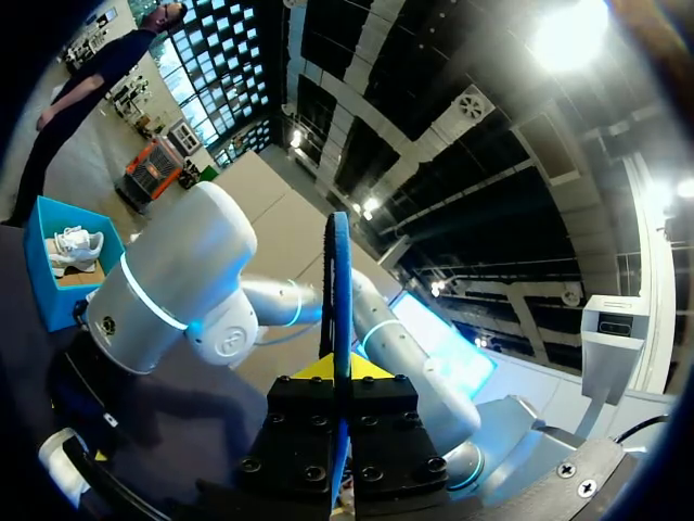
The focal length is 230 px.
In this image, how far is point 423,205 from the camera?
6.656m

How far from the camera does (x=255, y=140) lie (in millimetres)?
8280

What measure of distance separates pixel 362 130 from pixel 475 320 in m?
8.146

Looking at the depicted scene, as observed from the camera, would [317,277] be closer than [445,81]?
Yes

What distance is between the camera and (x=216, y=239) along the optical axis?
0.546ft

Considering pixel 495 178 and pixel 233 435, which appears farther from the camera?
pixel 495 178

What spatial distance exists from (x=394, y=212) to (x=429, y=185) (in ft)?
6.901

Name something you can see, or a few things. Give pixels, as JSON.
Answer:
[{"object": "insole", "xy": [338, 294]}]

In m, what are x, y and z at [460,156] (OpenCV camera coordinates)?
(2.744, -2.595, 4.521)

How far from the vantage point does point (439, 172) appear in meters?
5.293

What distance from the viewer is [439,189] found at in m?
5.747

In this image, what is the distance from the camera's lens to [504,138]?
3314 mm

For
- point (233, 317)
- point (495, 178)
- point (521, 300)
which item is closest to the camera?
point (233, 317)

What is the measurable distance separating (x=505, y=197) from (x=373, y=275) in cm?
444.7

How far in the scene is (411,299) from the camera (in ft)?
6.092

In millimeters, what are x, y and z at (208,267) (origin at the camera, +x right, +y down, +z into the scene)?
(-112, 1, 165)

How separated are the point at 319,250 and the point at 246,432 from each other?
1.777 m

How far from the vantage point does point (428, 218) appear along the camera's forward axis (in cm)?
684.1
